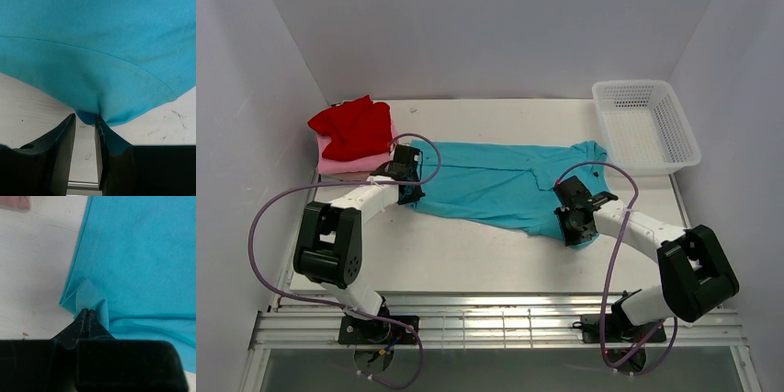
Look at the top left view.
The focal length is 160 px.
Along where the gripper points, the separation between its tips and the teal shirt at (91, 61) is 2 cm.
